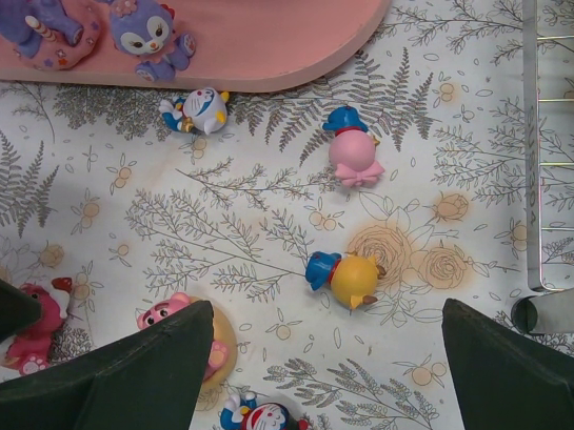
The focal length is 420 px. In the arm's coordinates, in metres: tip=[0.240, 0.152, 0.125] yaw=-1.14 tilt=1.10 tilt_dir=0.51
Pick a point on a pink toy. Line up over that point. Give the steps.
Pink toy: at (27, 352)
Where the gripper would land: (358, 327)
Offset right in the image ≈ -0.209 m
Offset up in the image ≈ -0.016 m
Image right, in the arm's axes = (cos(yaw), sin(yaw)) = (cos(-1.14), sin(-1.14)) = (0.418, -0.909)
Image up, in the arm's axes = (-sin(yaw), cos(yaw)) = (0.909, 0.418)
Move = offset right × image right + offset up × image up = -0.209 × (0.418, -0.909) + (-0.016) × (0.909, 0.418) = (-0.102, 0.183) m
New position = tip + move = (0.240, 0.152) + (-0.102, 0.183) = (0.138, 0.335) m
Length of the move = √((-0.102)² + 0.183²) = 0.210 m
Already lined up (within 0.02 m)? 0.210 ≥ 0.02, so no
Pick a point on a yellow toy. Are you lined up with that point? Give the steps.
Yellow toy: at (353, 275)
Where the gripper would land: (358, 327)
Offset right in the image ≈ 0.000 m
Offset up in the image ≈ 0.028 m
Image right, in the arm's axes = (cos(yaw), sin(yaw)) = (cos(-1.14), sin(-1.14)) = (0.418, -0.909)
Image up, in the arm's axes = (-sin(yaw), cos(yaw)) = (0.909, 0.418)
Move = offset right × image right + offset up × image up = 0.000 × (0.418, -0.909) + 0.028 × (0.909, 0.418) = (0.025, 0.012) m
New position = tip + move = (0.240, 0.152) + (0.025, 0.012) = (0.265, 0.164) m
Length of the move = √(0.025² + 0.012²) = 0.028 m
Lined up (within 0.02 m)? 0.028 ≥ 0.02, so no
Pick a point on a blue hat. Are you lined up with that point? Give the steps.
Blue hat: at (345, 116)
Where the gripper would land: (358, 327)
Offset right in the image ≈ -0.004 m
Offset up in the image ≈ 0.132 m
Image right, in the arm's axes = (cos(yaw), sin(yaw)) = (cos(-1.14), sin(-1.14)) = (0.418, -0.909)
Image up, in the arm's axes = (-sin(yaw), cos(yaw)) = (0.909, 0.418)
Move = offset right × image right + offset up × image up = -0.004 × (0.418, -0.909) + 0.132 × (0.909, 0.418) = (0.118, 0.059) m
New position = tip + move = (0.240, 0.152) + (0.118, 0.059) = (0.358, 0.211) m
Length of the move = √(0.118² + 0.059²) = 0.132 m
Lined up (within 0.02 m)? 0.132 ≥ 0.02, so no
